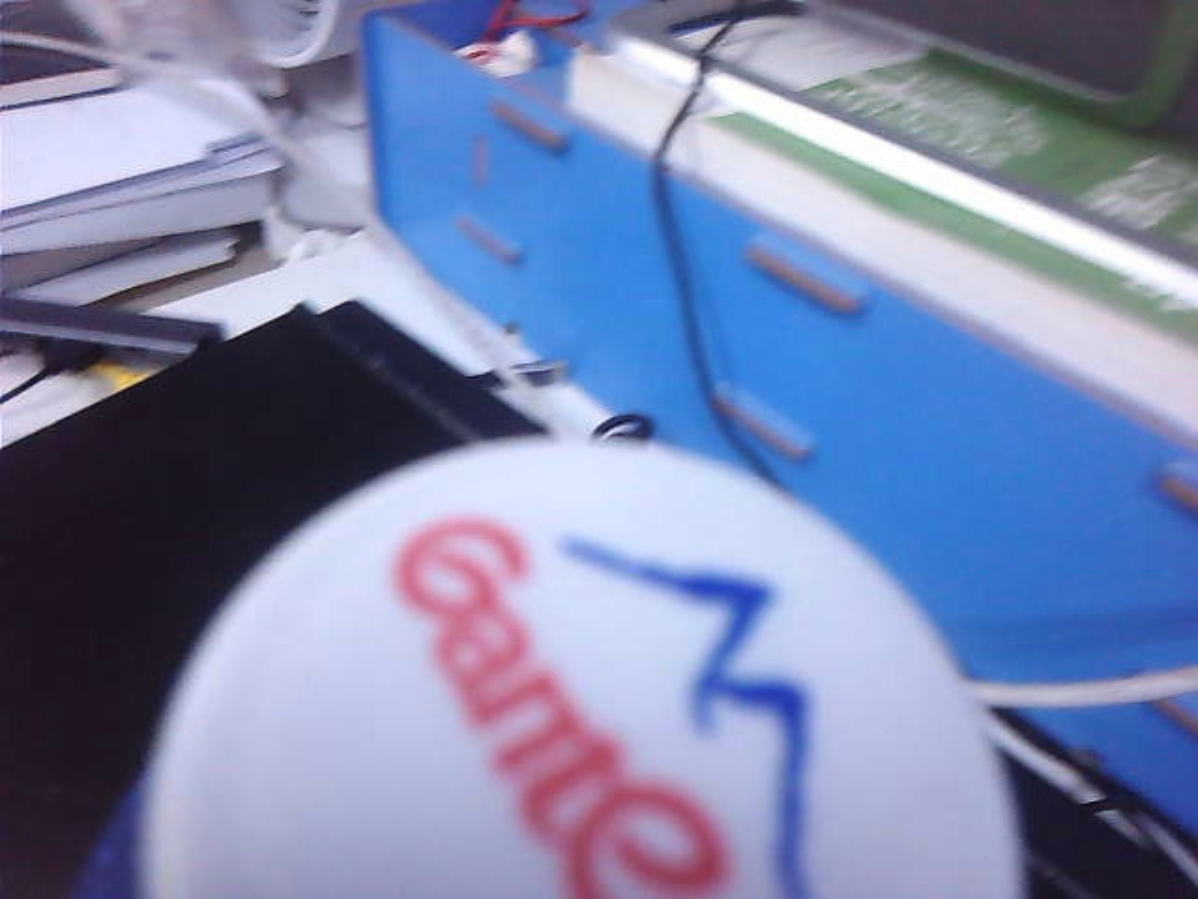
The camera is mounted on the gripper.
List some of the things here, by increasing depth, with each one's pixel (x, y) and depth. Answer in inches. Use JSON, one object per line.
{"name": "white cable", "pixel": [1165, 684], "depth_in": 7.7}
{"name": "blue desk organizer", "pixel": [1032, 519], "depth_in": 9.6}
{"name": "white cable", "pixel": [1058, 774], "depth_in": 9.8}
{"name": "black cable", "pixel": [631, 426], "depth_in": 13.2}
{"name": "stack of paper", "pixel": [120, 190], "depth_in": 17.4}

